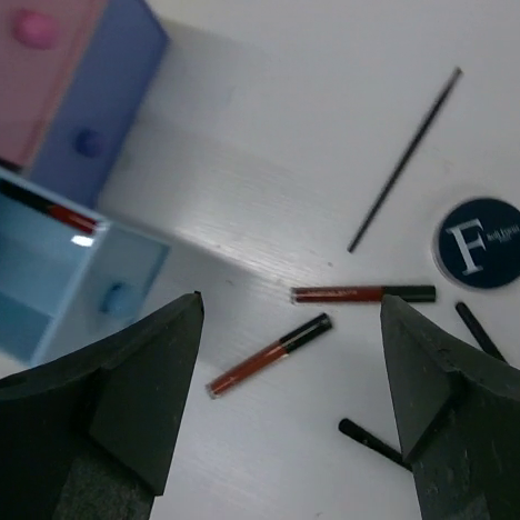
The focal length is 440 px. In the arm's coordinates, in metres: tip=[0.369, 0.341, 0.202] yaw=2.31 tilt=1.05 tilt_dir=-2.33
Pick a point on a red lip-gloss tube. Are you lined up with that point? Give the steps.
Red lip-gloss tube: pixel (347, 292)
Spot straight below the gripper: (333, 318)
Offset right in the picture ≈ 0.011 m
Offset up in the picture ≈ 0.018 m
Picture right, in the arm's axes = (cos(yaw), sin(yaw)) = (cos(2.31), sin(2.31)) = (-0.674, 0.739)
Picture up, in the arm's axes = (-sin(yaw), cos(yaw)) = (-0.739, -0.674)
Move = offset right * picture right + offset up * picture up = 0.011 * (-0.674, 0.739) + 0.018 * (-0.739, -0.674) = (-0.021, -0.004) m
Goal = tip + move = (0.369, 0.341) + (-0.021, -0.004) = (0.348, 0.337) m
Distance to move = sqrt((-0.021)^2 + (-0.004)^2) = 0.021 m
Lined up (within 0.02 m)? 0.021 >= 0.02, so no
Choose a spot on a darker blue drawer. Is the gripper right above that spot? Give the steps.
Darker blue drawer: pixel (88, 131)
Spot straight below the gripper: (333, 318)
Offset right in the picture ≈ -0.172 m
Offset up in the picture ≈ 0.133 m
Picture right, in the arm's axes = (cos(yaw), sin(yaw)) = (cos(2.31), sin(2.31)) = (-0.674, 0.739)
Picture up, in the arm's axes = (-sin(yaw), cos(yaw)) = (-0.739, -0.674)
Move = offset right * picture right + offset up * picture up = -0.172 * (-0.674, 0.739) + 0.133 * (-0.739, -0.674) = (0.018, -0.217) m
Goal = tip + move = (0.369, 0.341) + (0.018, -0.217) = (0.387, 0.124) m
Distance to move = sqrt(0.018^2 + (-0.217)^2) = 0.218 m
Lined up (within 0.02 m)? 0.218 >= 0.02, so no
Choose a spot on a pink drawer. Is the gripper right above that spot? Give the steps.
Pink drawer: pixel (16, 42)
Spot straight below the gripper: (333, 318)
Offset right in the picture ≈ -0.163 m
Offset up in the picture ≈ 0.147 m
Picture right, in the arm's axes = (cos(yaw), sin(yaw)) = (cos(2.31), sin(2.31)) = (-0.674, 0.739)
Picture up, in the arm's axes = (-sin(yaw), cos(yaw)) = (-0.739, -0.674)
Move = offset right * picture right + offset up * picture up = -0.163 * (-0.674, 0.739) + 0.147 * (-0.739, -0.674) = (0.001, -0.220) m
Goal = tip + move = (0.369, 0.341) + (0.001, -0.220) = (0.370, 0.121) m
Distance to move = sqrt(0.001^2 + (-0.220)^2) = 0.220 m
Lined up (within 0.02 m)? 0.220 >= 0.02, so no
